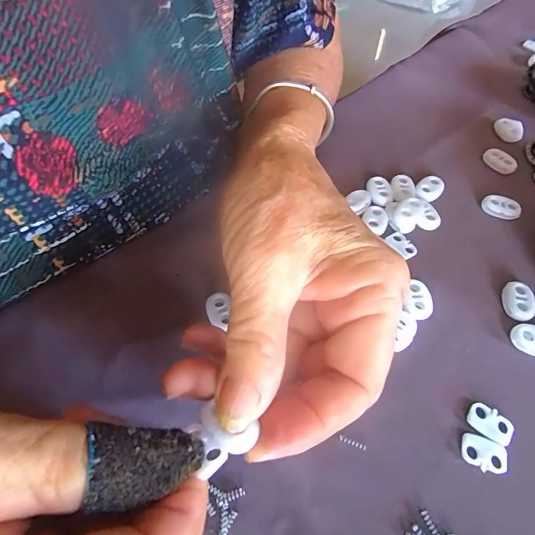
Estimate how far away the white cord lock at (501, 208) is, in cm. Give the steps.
Edge pixels: (481, 201), (521, 213)
Actual size: about 2.6 cm
Size in the image = sqrt((521 - 481)^2 + (213 - 201)^2) = 42 px
Focal length: about 370 px
Distance from the camera = focal length * actual size / size in the image = 370 * 2.6 / 42 = 22.9 cm
